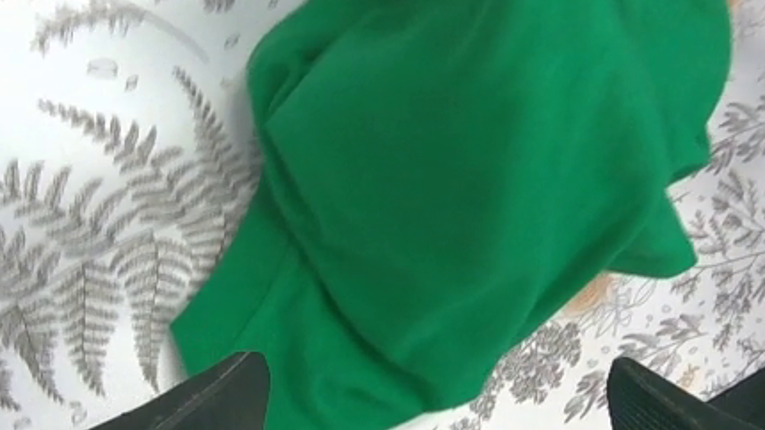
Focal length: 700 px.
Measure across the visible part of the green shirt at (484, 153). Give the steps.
Real span: about 13.4 cm
Edge pixels: (255, 112), (667, 187)
Apparent span = sqrt((667 - 255)^2 + (187 - 112)^2) = 419 px
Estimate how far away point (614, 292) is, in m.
0.358
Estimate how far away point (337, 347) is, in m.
0.250
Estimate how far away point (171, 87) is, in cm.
23.4
